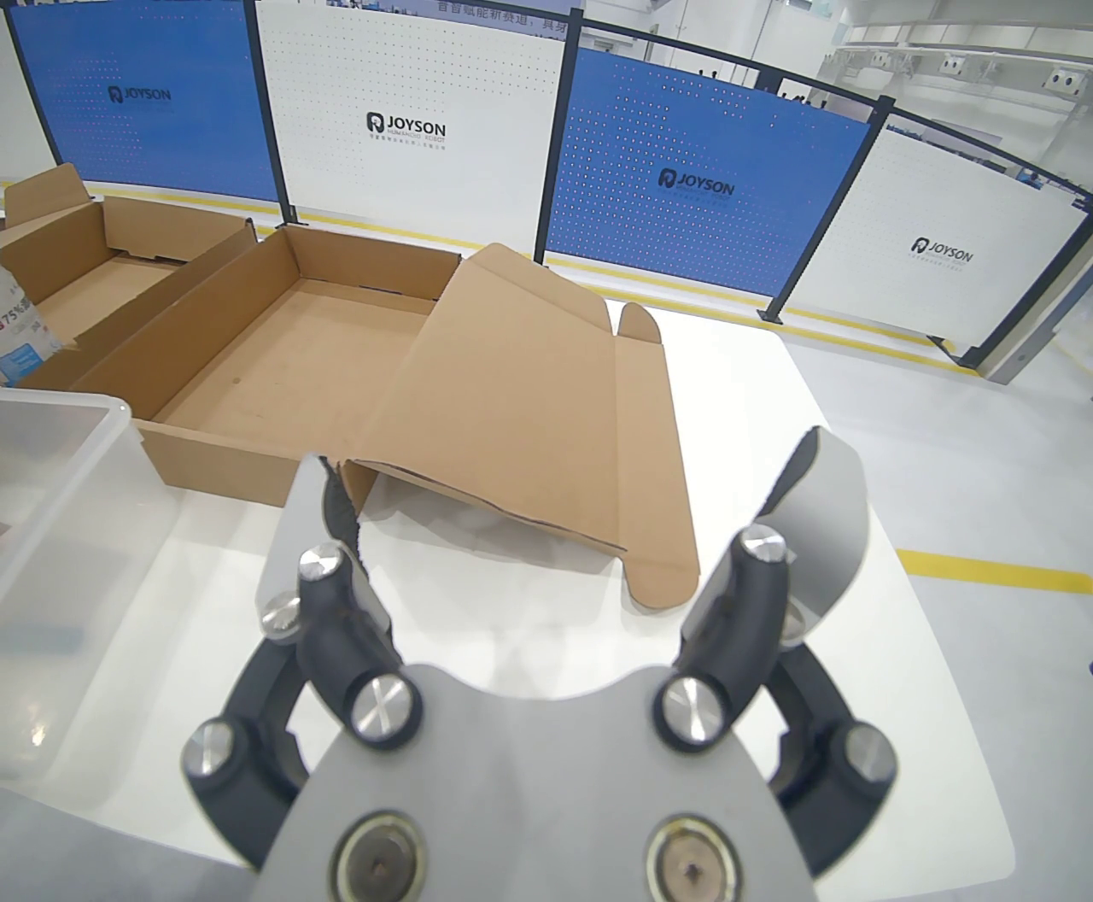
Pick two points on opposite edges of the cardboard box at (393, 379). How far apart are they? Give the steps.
Actual size: about 48.0 cm
Edge pixels: (156, 318), (679, 453)
Apparent size = sqrt((679 - 156)^2 + (453 - 318)^2) = 540 px
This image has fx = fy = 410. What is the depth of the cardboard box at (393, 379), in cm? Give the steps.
Distance = focal length * actual size / apparent size = 410 * 48.0 / 540 = 36.4 cm
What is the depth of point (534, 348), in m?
0.414
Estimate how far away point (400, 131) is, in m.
2.018
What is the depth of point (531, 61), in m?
1.779
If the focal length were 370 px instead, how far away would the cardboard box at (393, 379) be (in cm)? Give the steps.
Distance = focal length * actual size / apparent size = 370 * 48.0 / 540 = 32.9 cm
